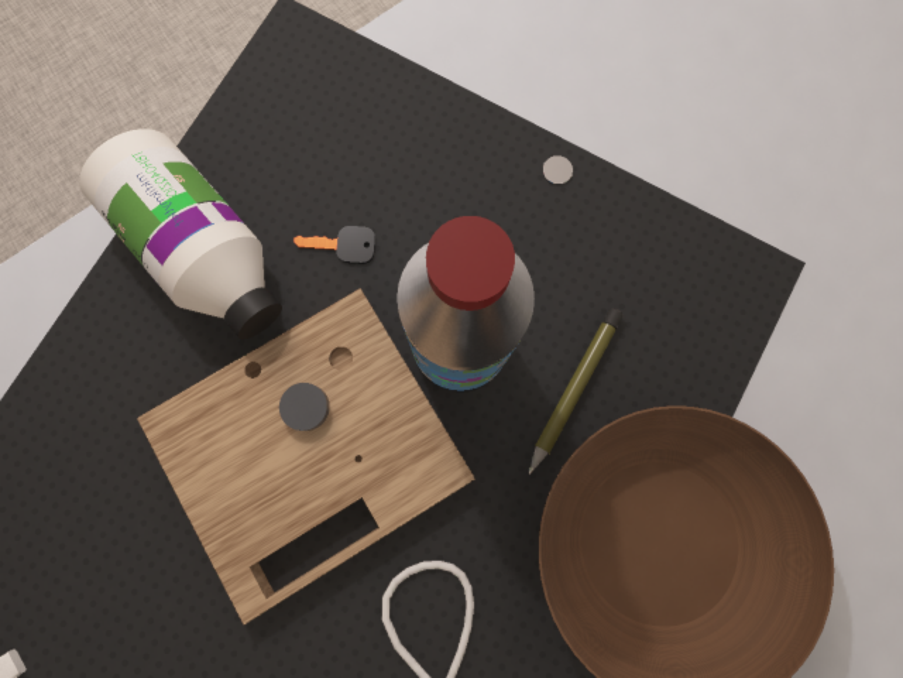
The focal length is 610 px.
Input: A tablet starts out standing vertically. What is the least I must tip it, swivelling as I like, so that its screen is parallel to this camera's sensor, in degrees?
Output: 80
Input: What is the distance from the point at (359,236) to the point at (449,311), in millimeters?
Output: 181
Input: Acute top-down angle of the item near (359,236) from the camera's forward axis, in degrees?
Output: 88
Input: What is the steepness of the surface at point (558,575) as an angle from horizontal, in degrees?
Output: 50
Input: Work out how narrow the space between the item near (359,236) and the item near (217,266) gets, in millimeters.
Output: 23
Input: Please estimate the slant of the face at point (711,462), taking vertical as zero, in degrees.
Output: 49
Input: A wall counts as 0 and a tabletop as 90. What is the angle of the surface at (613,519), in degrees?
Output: 90
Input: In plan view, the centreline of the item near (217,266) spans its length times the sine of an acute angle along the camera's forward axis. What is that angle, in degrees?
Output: 48
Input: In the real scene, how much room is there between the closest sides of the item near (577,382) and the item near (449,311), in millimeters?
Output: 40
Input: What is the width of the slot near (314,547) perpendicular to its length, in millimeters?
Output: 20
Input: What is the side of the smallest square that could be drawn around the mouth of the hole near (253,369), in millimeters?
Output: 10
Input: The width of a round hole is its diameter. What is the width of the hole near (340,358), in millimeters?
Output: 14
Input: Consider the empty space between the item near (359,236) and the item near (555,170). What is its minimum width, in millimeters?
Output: 117
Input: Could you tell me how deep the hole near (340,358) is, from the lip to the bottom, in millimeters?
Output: 6
